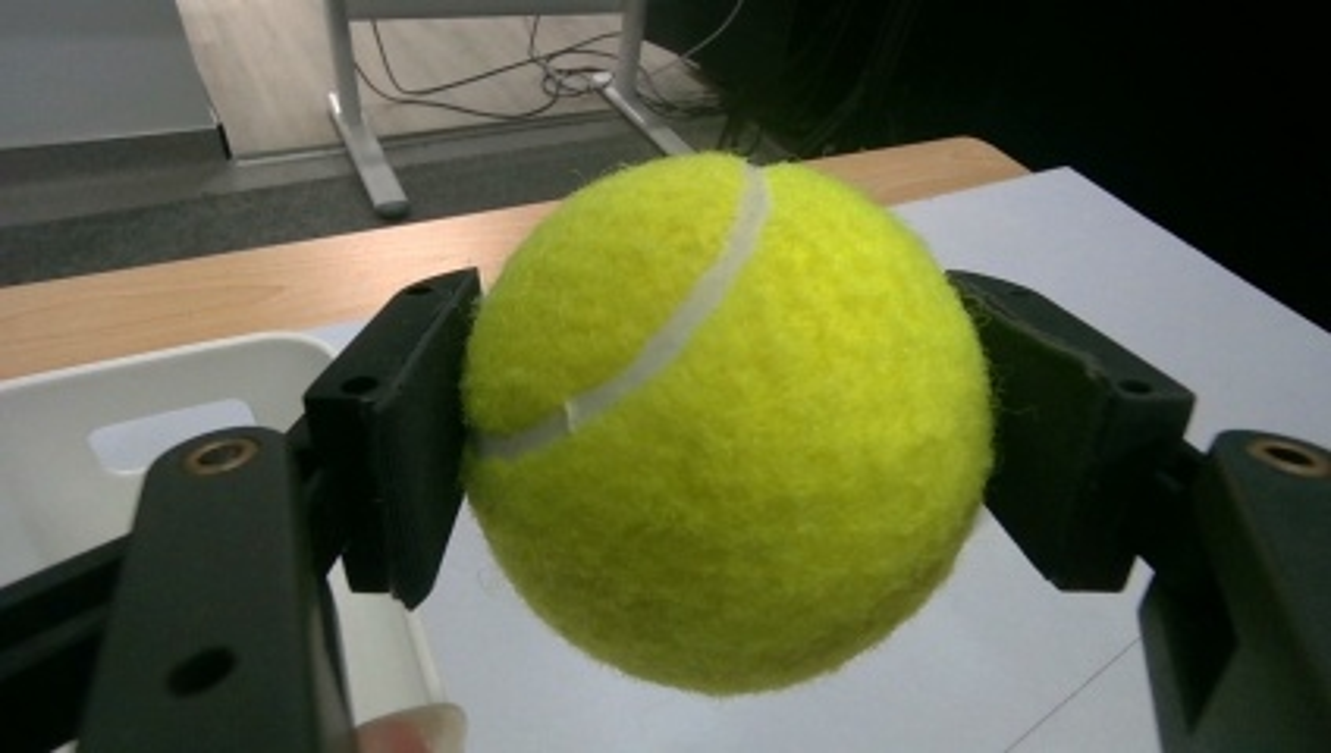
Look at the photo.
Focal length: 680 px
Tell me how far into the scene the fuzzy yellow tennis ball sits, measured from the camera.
71 mm.

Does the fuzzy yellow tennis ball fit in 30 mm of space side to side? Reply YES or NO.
NO.

